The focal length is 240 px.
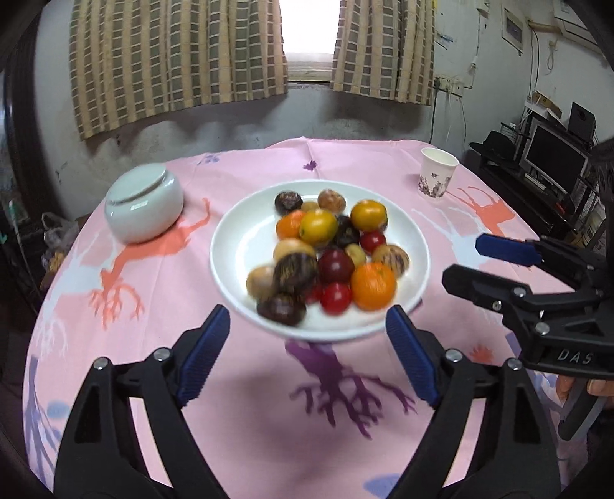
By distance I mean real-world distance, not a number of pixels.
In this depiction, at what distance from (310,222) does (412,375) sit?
0.184m

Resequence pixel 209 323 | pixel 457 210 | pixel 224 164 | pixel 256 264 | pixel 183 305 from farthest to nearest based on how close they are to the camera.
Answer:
1. pixel 224 164
2. pixel 457 210
3. pixel 256 264
4. pixel 183 305
5. pixel 209 323

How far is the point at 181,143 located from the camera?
32.55 inches

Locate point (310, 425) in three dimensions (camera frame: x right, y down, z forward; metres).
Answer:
(0.003, 0.148, 0.150)

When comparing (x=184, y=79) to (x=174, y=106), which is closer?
(x=184, y=79)

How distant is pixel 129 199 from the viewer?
25.3cm

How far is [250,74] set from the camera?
643 mm

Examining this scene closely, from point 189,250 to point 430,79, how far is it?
1.062 meters

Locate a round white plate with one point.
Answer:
(230,246)

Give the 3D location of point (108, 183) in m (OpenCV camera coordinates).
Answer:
(-0.958, -0.290, 0.805)

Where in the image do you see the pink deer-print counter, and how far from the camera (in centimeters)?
(269, 441), 13.7 centimeters

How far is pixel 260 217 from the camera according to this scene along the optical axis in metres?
0.323

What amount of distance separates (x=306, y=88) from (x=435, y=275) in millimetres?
871

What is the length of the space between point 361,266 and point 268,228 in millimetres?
148

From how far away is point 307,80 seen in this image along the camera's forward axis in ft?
2.553

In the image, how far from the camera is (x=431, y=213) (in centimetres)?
35.8

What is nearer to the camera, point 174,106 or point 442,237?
point 442,237

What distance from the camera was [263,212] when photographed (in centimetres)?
32.8

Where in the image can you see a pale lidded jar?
(144, 207)

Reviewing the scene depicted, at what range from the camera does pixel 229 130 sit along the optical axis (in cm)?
85.5
